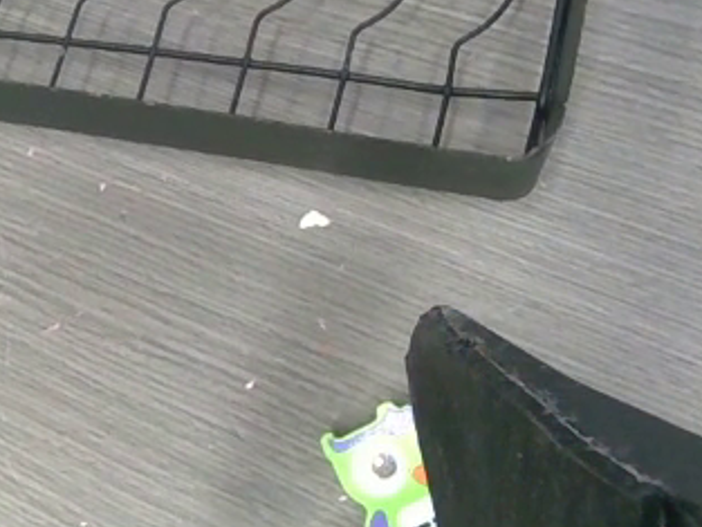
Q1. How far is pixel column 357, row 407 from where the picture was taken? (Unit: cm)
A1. Roughly 34.1 cm.

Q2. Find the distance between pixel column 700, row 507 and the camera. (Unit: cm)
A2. About 7.8 cm from the camera.

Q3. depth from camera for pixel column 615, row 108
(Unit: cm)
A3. That's 35.1 cm.

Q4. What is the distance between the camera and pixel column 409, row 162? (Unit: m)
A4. 0.315 m, roughly.

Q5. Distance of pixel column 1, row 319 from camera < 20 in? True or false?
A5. True

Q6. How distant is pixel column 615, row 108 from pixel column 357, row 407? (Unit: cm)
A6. The distance is about 13.5 cm.

